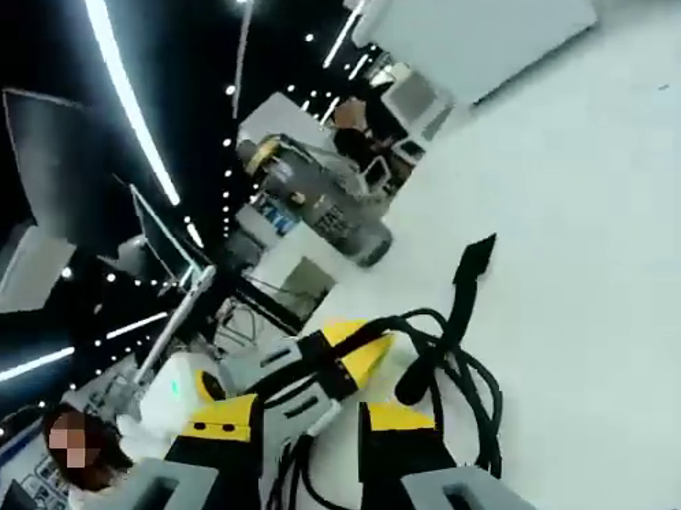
I want the one farther from the camera, the spot at pixel (476, 127) or the spot at pixel (527, 280).
A: the spot at pixel (476, 127)
B: the spot at pixel (527, 280)
A: the spot at pixel (476, 127)

Say whether the spot at pixel (458, 137) sits closer to the lens than the spot at pixel (544, 196) does.
A: Yes
B: No
B: No

The spot at pixel (439, 332) is how far from the spot at pixel (527, 280)?
A: 5.1 in
B: 1.7 in
C: 2.9 in
C: 2.9 in

the spot at pixel (245, 445) vs the spot at pixel (439, 332), which is further away
A: the spot at pixel (439, 332)
B: the spot at pixel (245, 445)
A: the spot at pixel (439, 332)

